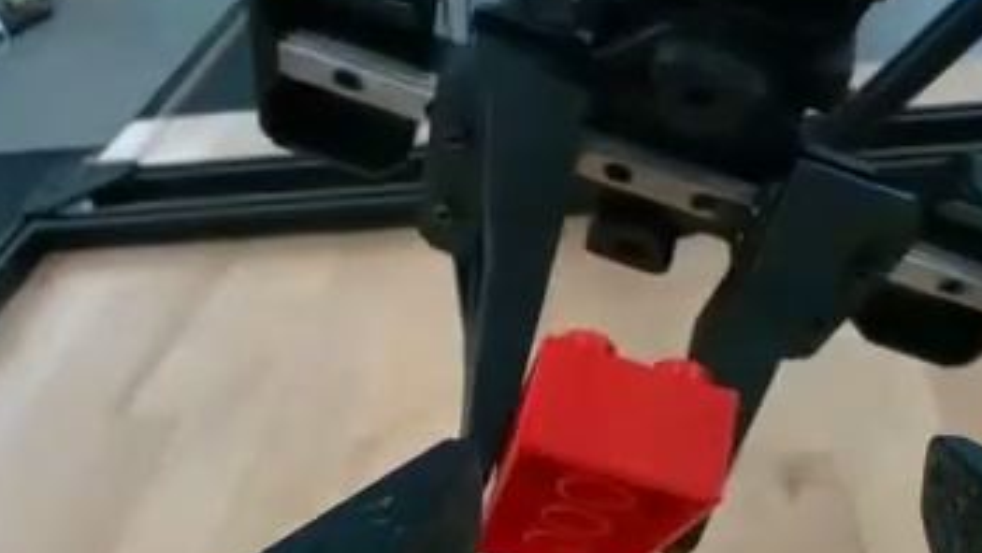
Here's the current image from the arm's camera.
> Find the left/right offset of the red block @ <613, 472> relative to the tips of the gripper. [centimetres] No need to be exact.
It comes to 1 centimetre left.
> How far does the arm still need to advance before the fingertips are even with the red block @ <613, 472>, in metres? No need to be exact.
Roughly 0.02 metres.
